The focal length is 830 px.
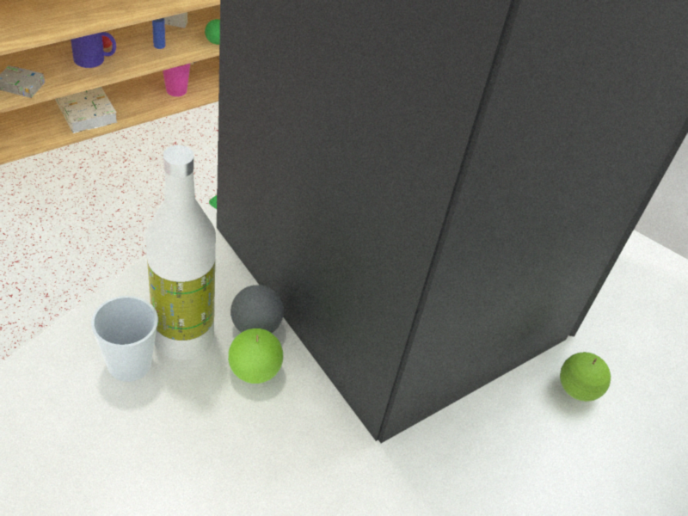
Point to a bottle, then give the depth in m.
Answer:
(181, 262), 0.891 m

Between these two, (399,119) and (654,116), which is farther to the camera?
(654,116)

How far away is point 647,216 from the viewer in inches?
61.14

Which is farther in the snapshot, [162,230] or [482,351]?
[482,351]

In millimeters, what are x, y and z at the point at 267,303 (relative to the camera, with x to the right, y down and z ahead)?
(-94, 55, 1020)

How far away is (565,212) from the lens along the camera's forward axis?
830 mm

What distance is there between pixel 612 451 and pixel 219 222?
23.47 inches

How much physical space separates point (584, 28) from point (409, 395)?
0.46 metres

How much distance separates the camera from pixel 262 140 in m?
0.95

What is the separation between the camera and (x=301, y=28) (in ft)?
2.59

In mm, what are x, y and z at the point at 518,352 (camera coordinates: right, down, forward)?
(219, 118, 1042)

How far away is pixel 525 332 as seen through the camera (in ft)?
3.31

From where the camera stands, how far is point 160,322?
979 millimetres

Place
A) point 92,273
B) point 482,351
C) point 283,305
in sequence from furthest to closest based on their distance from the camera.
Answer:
point 92,273
point 283,305
point 482,351

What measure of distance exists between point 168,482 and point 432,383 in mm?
312

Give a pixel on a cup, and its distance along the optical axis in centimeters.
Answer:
(125,329), 100.3 centimeters

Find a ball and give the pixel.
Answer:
[256,309]

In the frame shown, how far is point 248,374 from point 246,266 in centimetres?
20.2

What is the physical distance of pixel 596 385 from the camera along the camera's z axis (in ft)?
3.35

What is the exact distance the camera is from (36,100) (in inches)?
79.31
